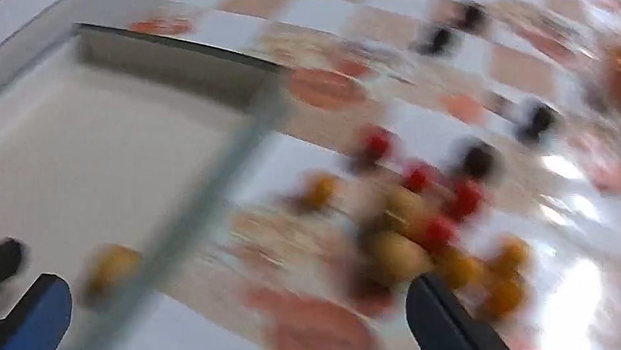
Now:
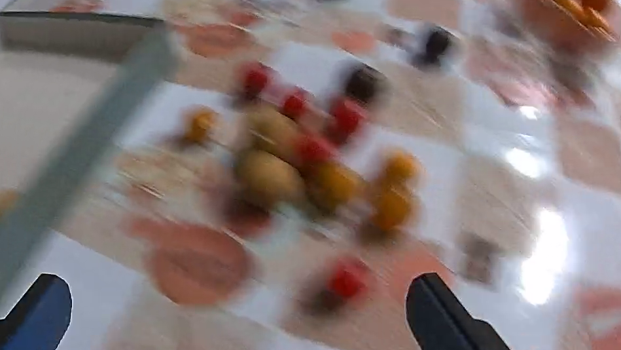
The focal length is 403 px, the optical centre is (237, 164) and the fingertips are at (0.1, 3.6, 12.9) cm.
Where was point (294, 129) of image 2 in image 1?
[422, 207]
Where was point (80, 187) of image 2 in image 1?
[188, 243]
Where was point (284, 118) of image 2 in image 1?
[411, 194]
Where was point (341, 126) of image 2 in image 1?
[461, 204]
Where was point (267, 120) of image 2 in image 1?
[398, 197]
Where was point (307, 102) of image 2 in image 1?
[431, 177]
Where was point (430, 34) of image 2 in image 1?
[537, 109]
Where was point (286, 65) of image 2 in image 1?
[402, 128]
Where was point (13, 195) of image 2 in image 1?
[125, 254]
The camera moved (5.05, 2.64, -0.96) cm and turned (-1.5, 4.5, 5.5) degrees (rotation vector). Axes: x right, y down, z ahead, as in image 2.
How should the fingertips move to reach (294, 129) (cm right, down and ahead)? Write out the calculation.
Same point in image 1: (422, 207)
Lens distortion: too large to triangulate
Estimated depth ≈ 20.0 cm
Right of the camera = (x − centre x) × depth / focal length = (294 − 237) × 20.0 / 403 = 2.8 cm
Down from the camera = (y − centre y) × depth / focal length = (129 − 164) × 20.0 / 403 = -1.7 cm
From the fingertips = (right, down, depth) − fingertips = (2.8, -1.7, 20.0) − (0.1, 3.6, 12.9) = (2.7, -5.3, 7.1) cm
Between the fingers? no
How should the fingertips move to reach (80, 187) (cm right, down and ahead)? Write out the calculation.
Same point in image 1: (188, 243)
Lens distortion: too large to triangulate
Estimated depth ≈ 21.1 cm
Right of the camera ≈ -8.7 cm
Down from the camera ≈ 1.2 cm
From the fingertips = (right, down, depth) − fingertips = (-8.7, 1.2, 21.1) − (0.1, 3.6, 12.9) = (-8.8, -2.4, 8.2) cm
Between the fingers? no
